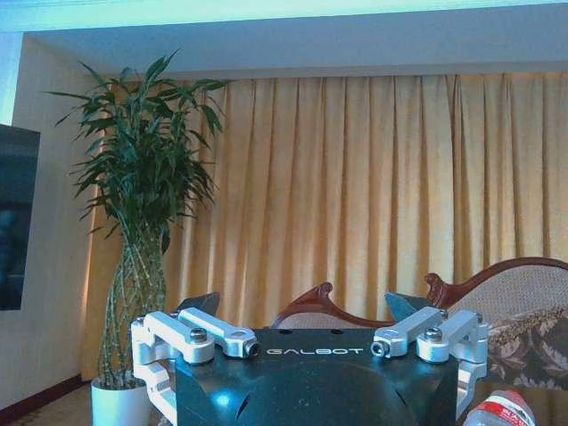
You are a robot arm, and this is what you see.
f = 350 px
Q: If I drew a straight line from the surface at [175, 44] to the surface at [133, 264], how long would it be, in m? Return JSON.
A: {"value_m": 1.34}
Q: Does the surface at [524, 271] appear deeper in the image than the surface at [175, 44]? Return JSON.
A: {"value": false}
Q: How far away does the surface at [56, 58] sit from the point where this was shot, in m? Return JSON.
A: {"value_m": 2.30}
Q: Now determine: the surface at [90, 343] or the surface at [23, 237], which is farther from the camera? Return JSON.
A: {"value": "surface at [90, 343]"}
